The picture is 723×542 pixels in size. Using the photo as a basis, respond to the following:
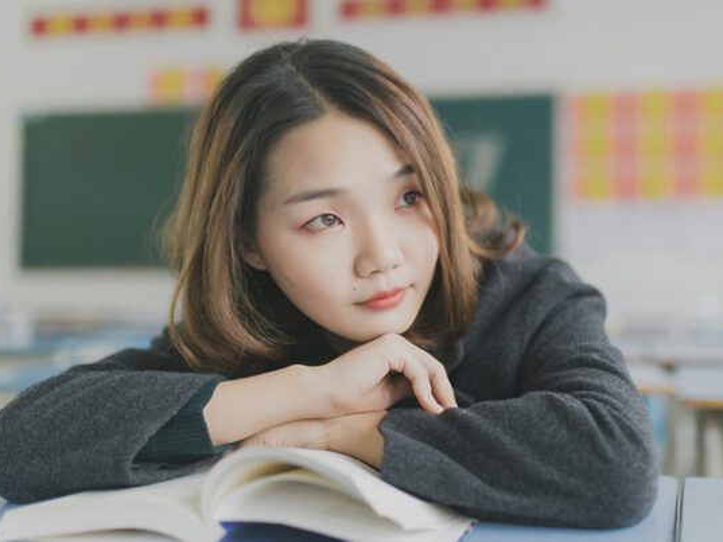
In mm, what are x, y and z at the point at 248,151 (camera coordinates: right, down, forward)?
(-134, -142, 1034)

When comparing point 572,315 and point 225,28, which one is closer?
point 572,315

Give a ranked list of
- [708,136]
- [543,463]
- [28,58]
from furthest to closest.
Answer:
1. [28,58]
2. [708,136]
3. [543,463]

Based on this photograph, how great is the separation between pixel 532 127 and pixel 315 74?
3.79 m

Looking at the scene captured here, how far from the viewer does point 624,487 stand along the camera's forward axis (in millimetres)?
751

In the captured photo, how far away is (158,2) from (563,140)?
98.9 inches

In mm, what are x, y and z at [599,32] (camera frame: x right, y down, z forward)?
(1259, -1259, 4601)

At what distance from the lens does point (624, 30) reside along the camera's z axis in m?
4.58

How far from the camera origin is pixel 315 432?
0.91 metres

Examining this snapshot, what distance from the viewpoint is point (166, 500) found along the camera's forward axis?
0.72 meters

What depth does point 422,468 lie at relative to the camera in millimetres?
761

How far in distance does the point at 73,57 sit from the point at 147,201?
1042 millimetres

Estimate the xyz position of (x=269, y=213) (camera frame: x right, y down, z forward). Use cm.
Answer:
(-11, -7, 102)

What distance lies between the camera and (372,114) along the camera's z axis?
99 cm

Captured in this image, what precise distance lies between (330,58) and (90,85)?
4.56 meters

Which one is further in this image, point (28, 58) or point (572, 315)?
point (28, 58)

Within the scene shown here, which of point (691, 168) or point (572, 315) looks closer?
point (572, 315)

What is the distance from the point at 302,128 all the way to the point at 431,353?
32cm

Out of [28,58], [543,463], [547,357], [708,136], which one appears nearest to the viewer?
[543,463]

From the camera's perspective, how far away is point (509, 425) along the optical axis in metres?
0.79

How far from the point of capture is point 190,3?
203 inches

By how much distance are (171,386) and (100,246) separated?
176 inches

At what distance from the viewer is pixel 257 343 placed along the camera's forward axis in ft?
3.64
